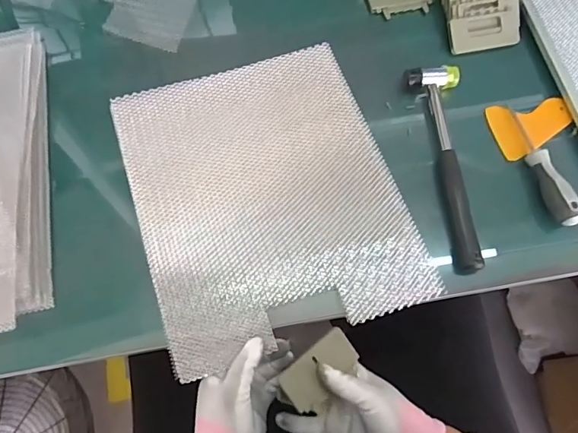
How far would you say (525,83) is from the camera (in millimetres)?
583

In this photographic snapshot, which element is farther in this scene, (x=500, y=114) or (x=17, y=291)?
(x=500, y=114)

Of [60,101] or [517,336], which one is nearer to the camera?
[60,101]

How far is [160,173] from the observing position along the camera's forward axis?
1.615 feet

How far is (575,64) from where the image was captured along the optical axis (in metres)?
0.799

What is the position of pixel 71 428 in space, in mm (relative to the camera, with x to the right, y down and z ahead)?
(-453, 442, 921)

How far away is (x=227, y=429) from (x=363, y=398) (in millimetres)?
132

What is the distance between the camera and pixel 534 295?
111.1 centimetres

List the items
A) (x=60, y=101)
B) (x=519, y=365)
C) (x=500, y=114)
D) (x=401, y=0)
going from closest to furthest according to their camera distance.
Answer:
(x=500, y=114), (x=401, y=0), (x=60, y=101), (x=519, y=365)

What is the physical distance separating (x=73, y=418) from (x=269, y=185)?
760 mm

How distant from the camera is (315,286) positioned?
1.516ft

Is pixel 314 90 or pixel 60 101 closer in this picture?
pixel 314 90

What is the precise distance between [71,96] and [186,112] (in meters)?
0.481

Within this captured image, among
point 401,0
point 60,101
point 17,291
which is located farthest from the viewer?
point 60,101

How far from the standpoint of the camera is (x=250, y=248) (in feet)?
1.542

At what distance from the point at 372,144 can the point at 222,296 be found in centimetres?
23.5

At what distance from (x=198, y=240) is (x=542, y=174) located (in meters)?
0.374

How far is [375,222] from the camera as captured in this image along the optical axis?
0.485m

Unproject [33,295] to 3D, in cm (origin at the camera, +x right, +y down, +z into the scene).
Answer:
(-25.3, 7.8, 43.8)

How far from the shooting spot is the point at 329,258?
0.472 metres

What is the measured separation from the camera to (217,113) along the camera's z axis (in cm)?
52.7

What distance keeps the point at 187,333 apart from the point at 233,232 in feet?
0.364

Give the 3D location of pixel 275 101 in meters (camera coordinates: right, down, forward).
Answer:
(-0.016, -0.137, 0.538)
